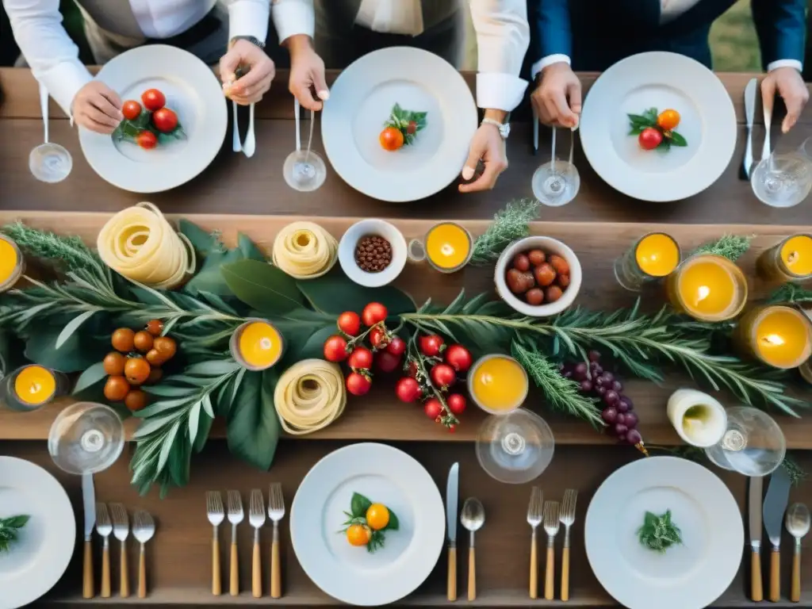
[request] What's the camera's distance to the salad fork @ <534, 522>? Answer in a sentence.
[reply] I'd say 115.2 centimetres.
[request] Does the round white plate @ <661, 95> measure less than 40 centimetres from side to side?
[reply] yes
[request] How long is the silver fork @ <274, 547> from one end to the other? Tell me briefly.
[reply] 19.7 centimetres end to end.
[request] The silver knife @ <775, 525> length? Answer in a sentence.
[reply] My estimate is 23.2 centimetres.
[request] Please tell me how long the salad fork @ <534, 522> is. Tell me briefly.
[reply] Looks like 19.2 centimetres.
